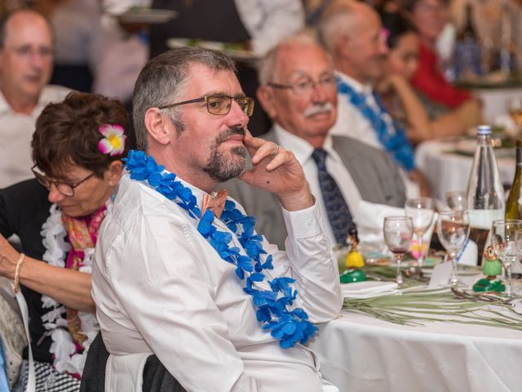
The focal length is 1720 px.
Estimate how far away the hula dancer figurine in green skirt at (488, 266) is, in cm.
464.1
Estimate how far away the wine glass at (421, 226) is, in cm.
515.2
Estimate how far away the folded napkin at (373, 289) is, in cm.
467.6
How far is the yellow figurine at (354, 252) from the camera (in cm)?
507.8
